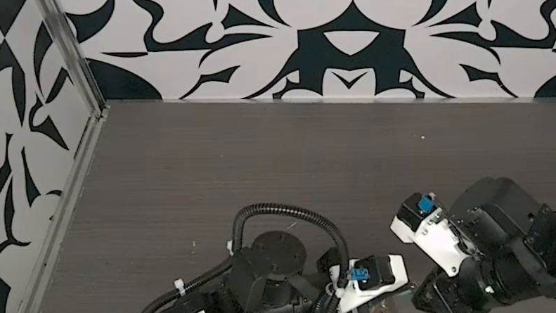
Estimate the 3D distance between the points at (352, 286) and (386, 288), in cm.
3.6
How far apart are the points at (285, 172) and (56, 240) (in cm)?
46.8
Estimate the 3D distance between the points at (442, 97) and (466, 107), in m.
0.07
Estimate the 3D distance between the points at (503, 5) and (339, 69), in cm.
36.9
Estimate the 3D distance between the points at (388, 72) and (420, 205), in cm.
69.2
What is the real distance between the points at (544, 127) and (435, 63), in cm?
29.4
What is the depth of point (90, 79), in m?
1.20
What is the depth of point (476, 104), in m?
1.23
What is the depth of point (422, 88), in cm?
125.1
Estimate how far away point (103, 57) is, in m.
1.17
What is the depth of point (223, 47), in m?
1.16
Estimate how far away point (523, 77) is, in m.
1.23
